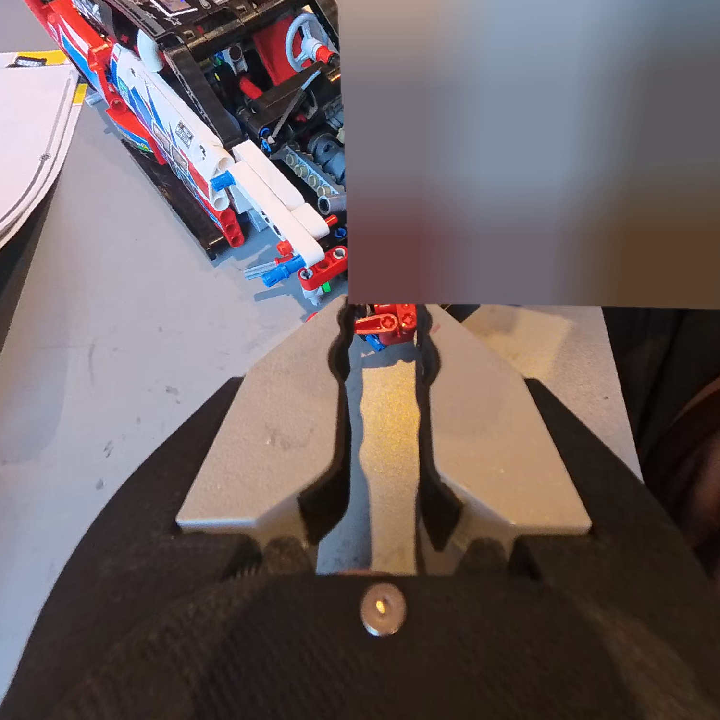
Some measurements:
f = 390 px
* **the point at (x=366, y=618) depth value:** 0.05 m
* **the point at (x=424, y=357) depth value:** 0.11 m
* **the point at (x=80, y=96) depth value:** 0.24 m
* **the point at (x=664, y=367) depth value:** 0.24 m
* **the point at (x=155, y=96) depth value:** 0.16 m
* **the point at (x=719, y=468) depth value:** 0.17 m
